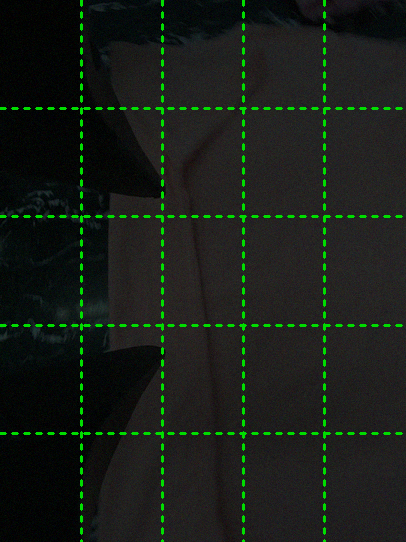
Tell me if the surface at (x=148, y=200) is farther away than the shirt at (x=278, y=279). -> yes
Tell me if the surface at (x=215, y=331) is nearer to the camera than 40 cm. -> yes
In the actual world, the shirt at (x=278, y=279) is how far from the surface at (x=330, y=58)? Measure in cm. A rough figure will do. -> 33
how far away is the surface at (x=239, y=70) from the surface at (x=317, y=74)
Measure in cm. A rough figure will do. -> 10
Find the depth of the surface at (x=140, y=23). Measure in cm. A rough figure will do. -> 53
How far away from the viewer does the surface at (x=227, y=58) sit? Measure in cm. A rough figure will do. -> 47
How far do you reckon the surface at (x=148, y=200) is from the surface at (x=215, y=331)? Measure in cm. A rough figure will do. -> 17
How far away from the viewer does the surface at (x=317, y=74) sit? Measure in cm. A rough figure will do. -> 44
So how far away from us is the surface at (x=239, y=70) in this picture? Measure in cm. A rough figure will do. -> 46
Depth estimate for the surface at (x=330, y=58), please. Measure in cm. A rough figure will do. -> 45
